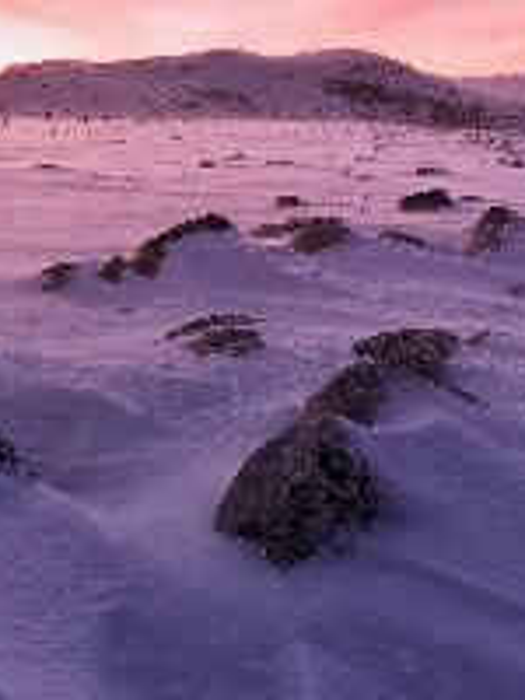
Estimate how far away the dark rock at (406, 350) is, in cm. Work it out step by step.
Endpoints: (355, 343), (448, 365)
Actual size ≈ 28.0 cm
Size in the image = √((448 − 355)² + (365 − 343)²) = 96 px
Focal length ≈ 1230 px
Distance = focal length × actual size / size in the image = 1230 × 28.0 / 96 = 358.8 cm
